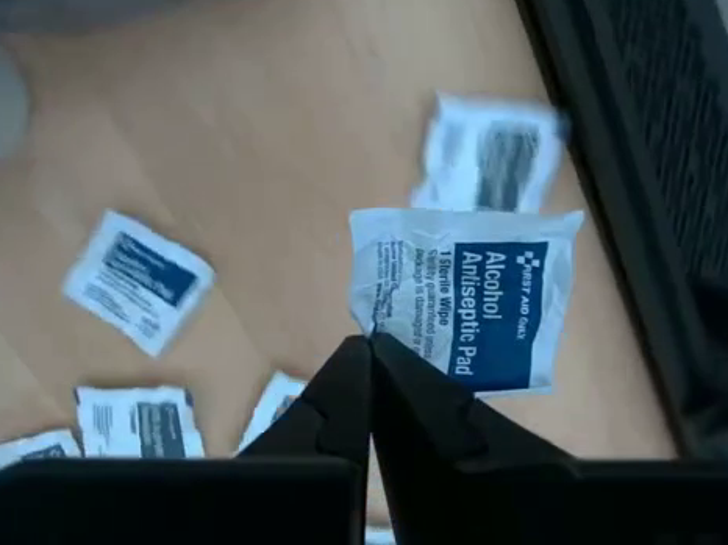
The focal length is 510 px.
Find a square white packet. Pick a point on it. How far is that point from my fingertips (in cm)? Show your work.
Where the fingertips would meet: at (365, 352), depth ≈ 10.9 cm
Square white packet: at (135, 420), depth ≈ 23.2 cm
Forward = object depth - fingertip depth = 23.2 - 10.9 = 12.3 cm
Right of the fingertips ≈ -9.4 cm
Down from the fingertips ≈ 5.3 cm
Straight-line distance = √(forward² + right² + down²) = √(12.3² + (-9.4)² + 5.3²) = 16.4 cm
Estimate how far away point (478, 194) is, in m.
0.21
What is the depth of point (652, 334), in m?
0.23
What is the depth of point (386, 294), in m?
0.12
